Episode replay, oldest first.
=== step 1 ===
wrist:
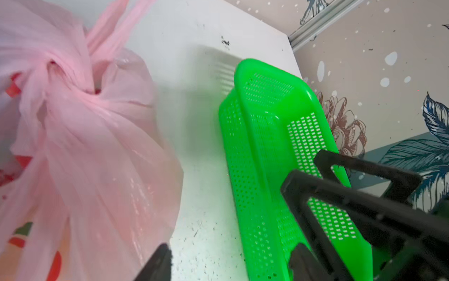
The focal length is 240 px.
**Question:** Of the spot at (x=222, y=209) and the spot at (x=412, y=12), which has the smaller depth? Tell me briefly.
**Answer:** Pretty sure it's the spot at (x=222, y=209).

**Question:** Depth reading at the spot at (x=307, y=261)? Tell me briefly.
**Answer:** Depth: 84 millimeters.

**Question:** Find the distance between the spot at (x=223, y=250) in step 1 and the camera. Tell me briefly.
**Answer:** That's 361 millimeters.

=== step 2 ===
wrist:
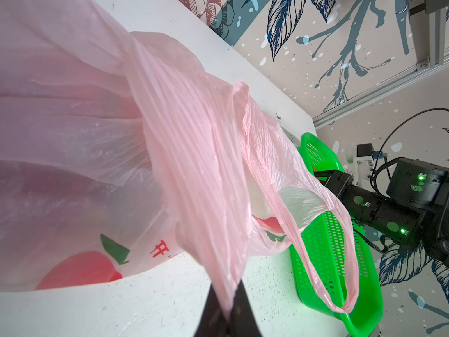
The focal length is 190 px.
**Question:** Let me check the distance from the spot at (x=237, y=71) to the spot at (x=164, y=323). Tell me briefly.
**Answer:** They're about 511 millimeters apart.

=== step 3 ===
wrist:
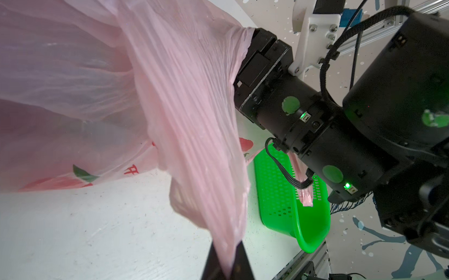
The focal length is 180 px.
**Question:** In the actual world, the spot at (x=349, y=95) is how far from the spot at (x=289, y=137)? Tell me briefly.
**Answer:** Best guess: 53 millimeters.

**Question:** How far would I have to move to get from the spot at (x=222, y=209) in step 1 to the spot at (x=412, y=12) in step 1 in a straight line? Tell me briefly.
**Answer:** 675 millimeters or so.

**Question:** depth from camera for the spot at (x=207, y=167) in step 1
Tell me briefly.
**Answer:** Maybe 390 millimeters.

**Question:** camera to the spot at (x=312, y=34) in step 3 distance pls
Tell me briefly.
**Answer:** Somewhere near 175 millimeters.

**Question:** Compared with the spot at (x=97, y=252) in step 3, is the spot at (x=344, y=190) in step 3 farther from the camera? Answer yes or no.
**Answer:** no

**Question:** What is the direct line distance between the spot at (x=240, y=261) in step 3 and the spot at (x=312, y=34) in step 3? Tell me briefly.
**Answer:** approx 193 millimeters

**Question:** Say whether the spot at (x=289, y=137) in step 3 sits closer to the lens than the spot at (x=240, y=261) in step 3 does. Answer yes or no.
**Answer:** no

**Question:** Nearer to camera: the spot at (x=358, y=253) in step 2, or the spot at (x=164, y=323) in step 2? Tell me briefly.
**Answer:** It looks like the spot at (x=164, y=323) in step 2 is nearer.

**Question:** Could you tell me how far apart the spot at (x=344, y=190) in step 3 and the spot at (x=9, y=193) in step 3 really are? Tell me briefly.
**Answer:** About 268 millimeters.

